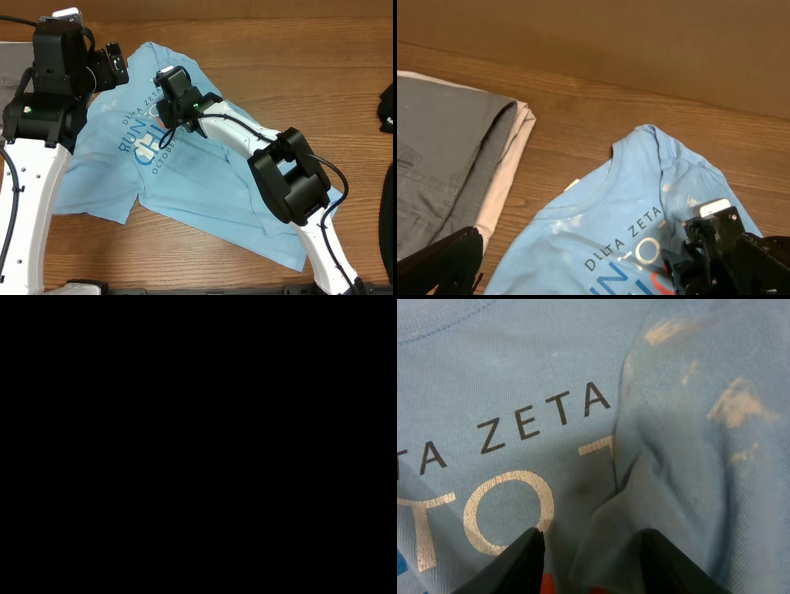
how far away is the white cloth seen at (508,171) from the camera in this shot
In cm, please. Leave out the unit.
41.6
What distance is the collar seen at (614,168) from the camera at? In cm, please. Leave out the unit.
44.0
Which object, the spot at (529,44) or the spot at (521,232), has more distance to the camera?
spot at (529,44)
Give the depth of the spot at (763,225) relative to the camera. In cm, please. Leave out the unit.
41.0
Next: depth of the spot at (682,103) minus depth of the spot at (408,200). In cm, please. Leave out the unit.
18.1
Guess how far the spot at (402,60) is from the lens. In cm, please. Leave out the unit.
51.7
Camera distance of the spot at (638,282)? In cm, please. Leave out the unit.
36.5
